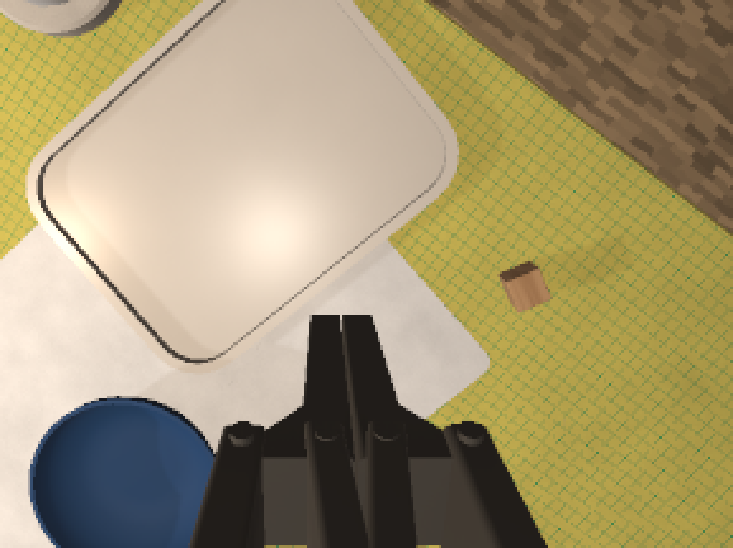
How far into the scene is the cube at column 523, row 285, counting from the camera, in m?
It's about 0.394 meters away.
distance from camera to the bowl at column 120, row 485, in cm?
Roughly 43.7 centimeters.
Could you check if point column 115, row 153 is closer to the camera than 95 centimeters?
Yes
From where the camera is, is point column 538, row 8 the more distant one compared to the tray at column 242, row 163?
Yes
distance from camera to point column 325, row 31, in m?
Somewhere near 0.369 meters.
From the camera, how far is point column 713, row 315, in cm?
Close to 42.7 centimeters.
